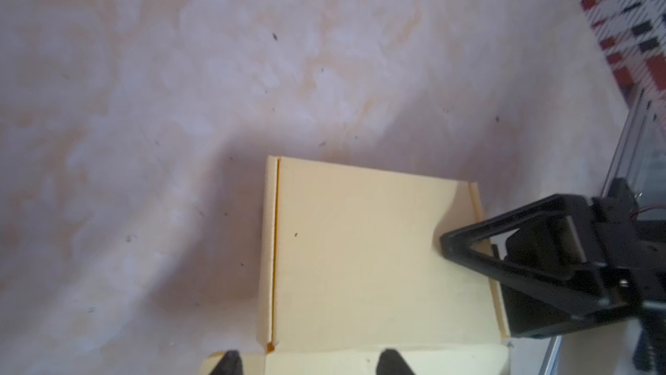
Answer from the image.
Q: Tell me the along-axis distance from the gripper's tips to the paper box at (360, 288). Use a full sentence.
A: In the pointing direction, the distance still to close between the jaws and the paper box at (360, 288) is 5.9cm.
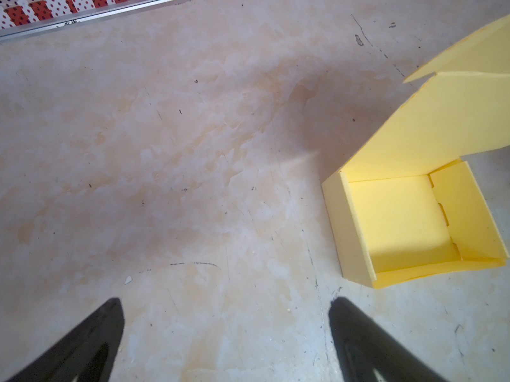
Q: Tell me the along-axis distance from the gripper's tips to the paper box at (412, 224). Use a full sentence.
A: In the pointing direction, the distance still to close between the jaws and the paper box at (412, 224) is 14.7cm.
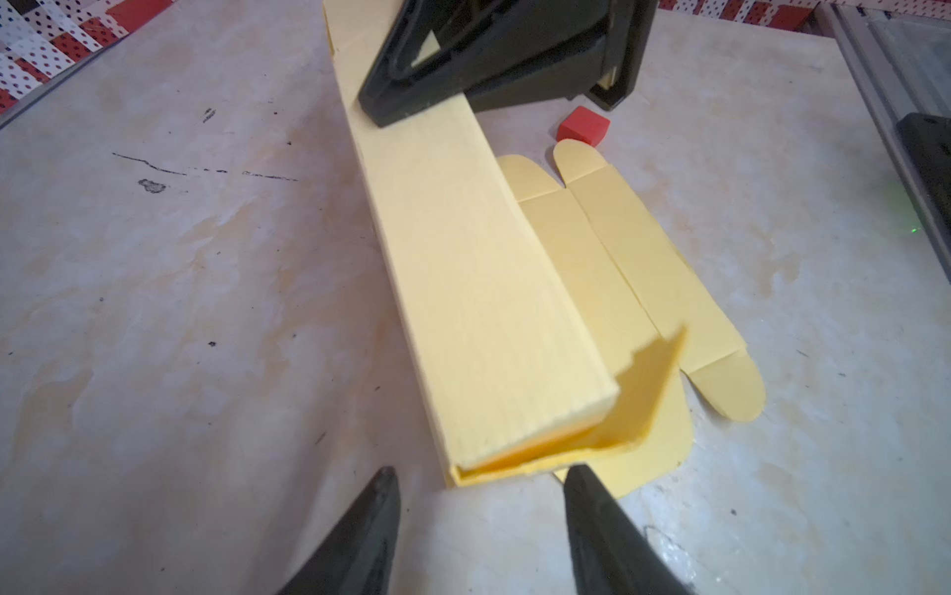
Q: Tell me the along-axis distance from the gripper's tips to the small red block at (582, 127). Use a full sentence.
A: In the pointing direction, the distance still to close between the jaws and the small red block at (582, 127) is 23.1cm.
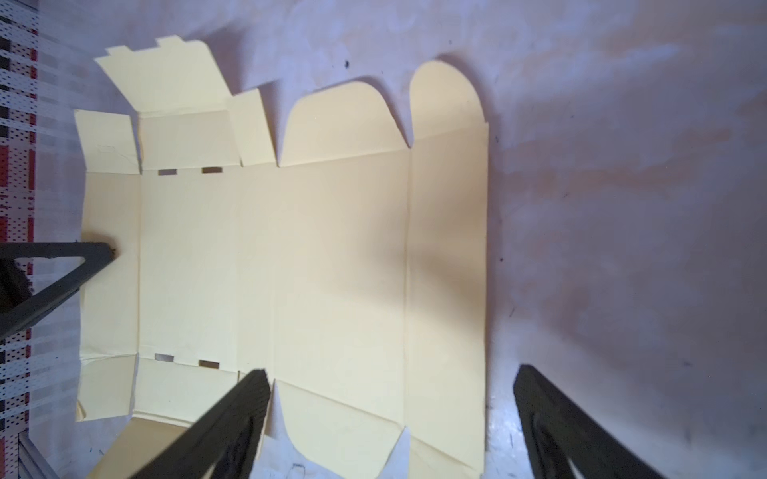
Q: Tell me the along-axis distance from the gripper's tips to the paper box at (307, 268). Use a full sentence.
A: In the pointing direction, the distance still to close between the jaws and the paper box at (307, 268) is 8.5cm.
